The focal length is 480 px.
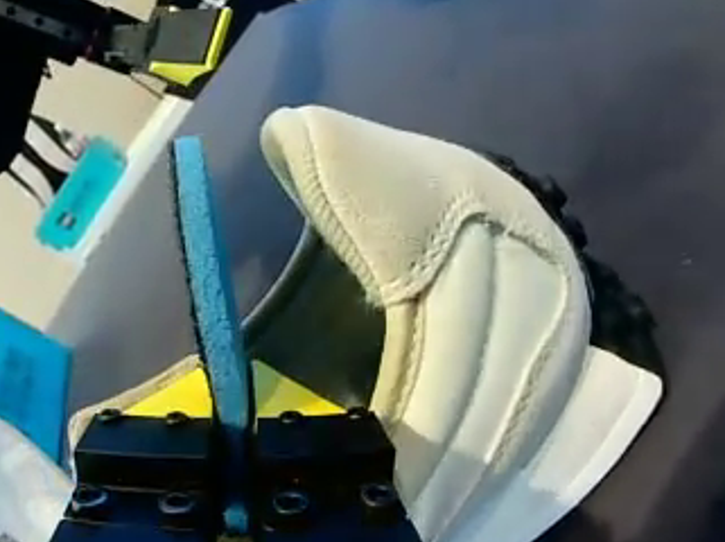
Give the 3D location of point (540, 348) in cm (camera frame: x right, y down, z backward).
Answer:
(4.0, 1.8, -9.9)

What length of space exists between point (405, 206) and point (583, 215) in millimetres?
118

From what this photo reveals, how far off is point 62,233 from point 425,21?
5.117 ft

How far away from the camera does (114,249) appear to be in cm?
71.6

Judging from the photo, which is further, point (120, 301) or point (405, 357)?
point (120, 301)

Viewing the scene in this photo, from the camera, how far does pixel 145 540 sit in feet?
0.205

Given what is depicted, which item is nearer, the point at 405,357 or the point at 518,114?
the point at 405,357

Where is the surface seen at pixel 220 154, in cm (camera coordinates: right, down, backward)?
(-16.8, -13.8, -53.8)

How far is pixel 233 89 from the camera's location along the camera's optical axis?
0.661m

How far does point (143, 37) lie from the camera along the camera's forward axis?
15.1 cm

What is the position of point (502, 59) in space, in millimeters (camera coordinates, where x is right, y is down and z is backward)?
(85, -113, -245)

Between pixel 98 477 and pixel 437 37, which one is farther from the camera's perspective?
pixel 437 37

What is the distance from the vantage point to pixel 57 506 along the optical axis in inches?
4.54

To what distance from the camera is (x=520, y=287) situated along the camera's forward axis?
0.314 feet

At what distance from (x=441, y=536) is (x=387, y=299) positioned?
66mm

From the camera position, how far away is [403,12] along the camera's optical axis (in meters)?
0.366

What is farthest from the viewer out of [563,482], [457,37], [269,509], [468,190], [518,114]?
[457,37]

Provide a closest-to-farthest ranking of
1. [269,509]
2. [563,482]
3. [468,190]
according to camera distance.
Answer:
[269,509], [468,190], [563,482]

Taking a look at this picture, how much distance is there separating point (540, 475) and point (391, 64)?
30.7 cm

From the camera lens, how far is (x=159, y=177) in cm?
74.2

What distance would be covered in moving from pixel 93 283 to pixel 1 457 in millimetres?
699

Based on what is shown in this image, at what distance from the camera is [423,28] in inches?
12.88

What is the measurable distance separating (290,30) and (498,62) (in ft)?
1.477
